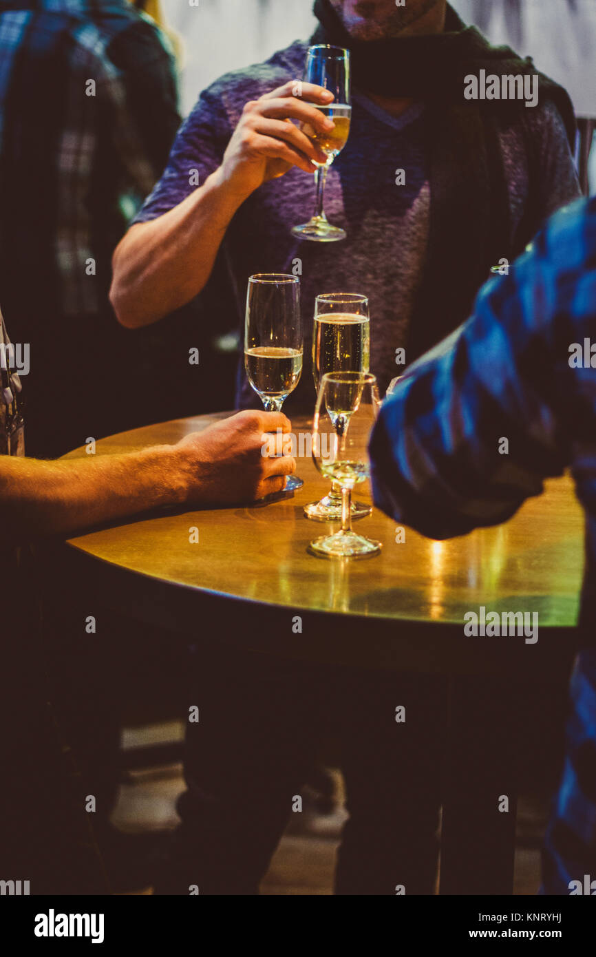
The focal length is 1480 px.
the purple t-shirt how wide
0.53 m
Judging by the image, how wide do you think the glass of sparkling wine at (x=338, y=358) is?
0.05 m
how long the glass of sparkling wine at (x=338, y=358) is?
0.21 m
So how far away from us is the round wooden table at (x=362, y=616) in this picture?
1.15 m
